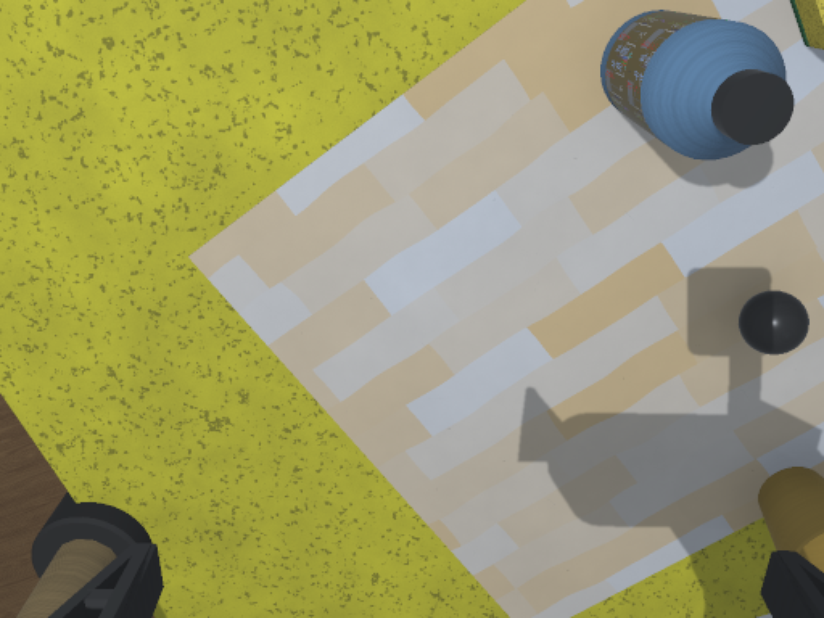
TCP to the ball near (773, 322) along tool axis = 0.344 m
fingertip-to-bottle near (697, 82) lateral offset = 0.118 m right
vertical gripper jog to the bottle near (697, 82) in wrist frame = 0.041 m up
